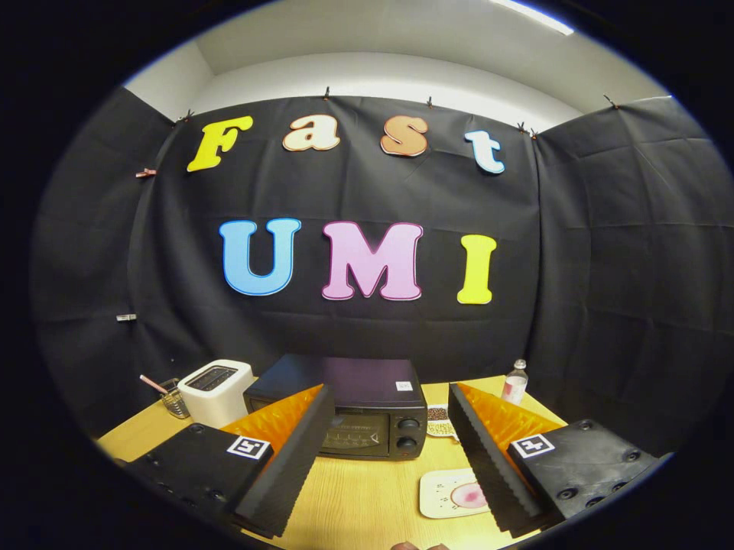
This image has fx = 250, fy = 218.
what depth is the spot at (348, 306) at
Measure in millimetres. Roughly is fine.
About 876 mm
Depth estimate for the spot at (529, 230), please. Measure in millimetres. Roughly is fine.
About 960 mm
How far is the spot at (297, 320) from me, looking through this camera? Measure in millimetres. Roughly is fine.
About 859 mm
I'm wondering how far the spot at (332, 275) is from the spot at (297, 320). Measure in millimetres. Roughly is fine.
About 226 mm
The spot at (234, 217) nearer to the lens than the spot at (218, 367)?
No
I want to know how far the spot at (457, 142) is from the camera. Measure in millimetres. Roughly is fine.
About 928 mm
